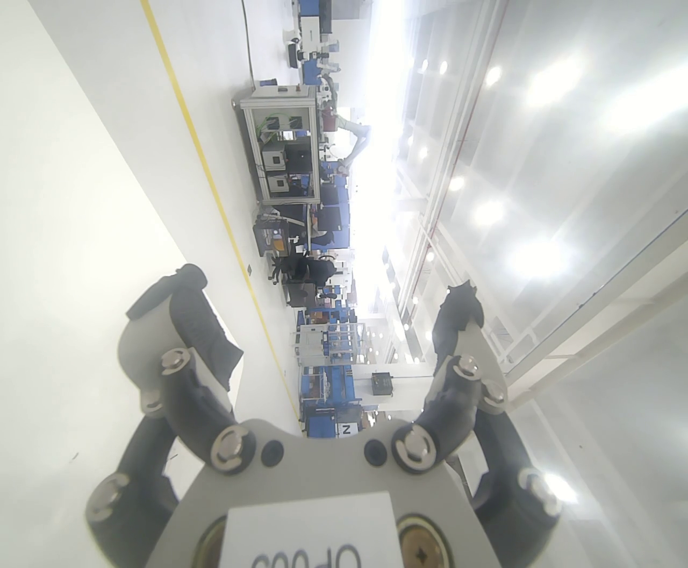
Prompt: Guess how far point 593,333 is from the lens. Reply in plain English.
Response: Close to 4.38 m.

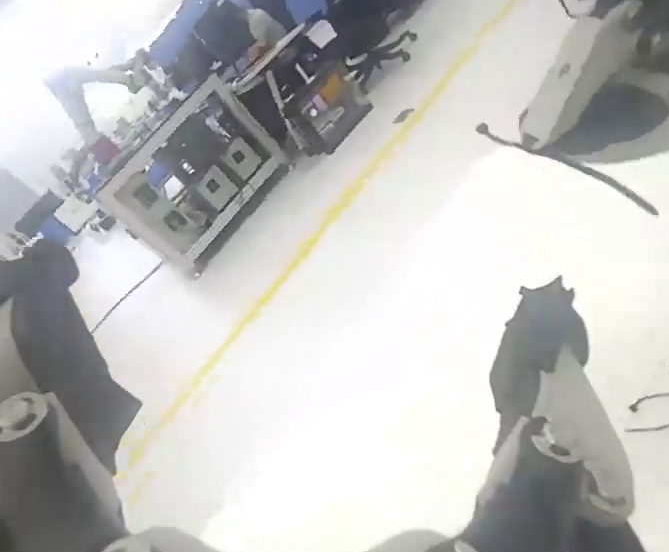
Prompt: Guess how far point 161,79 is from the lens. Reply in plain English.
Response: Close to 3.37 m.

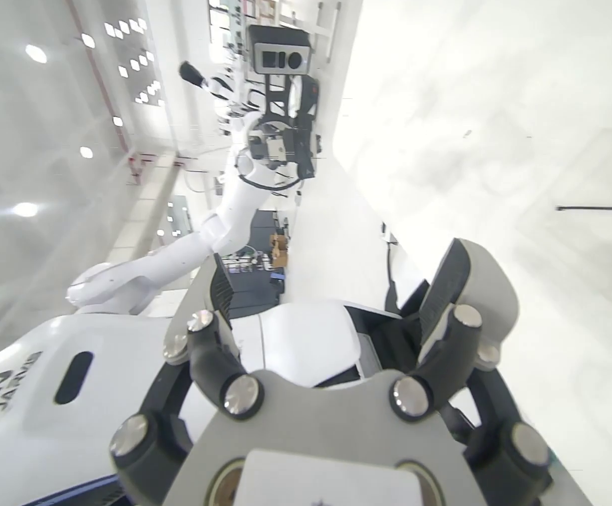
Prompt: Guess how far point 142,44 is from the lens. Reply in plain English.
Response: Close to 4.87 m.

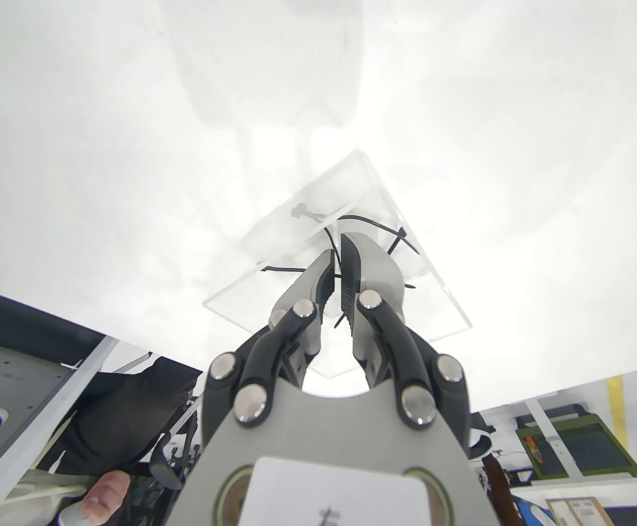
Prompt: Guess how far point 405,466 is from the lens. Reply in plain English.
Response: Close to 0.05 m.

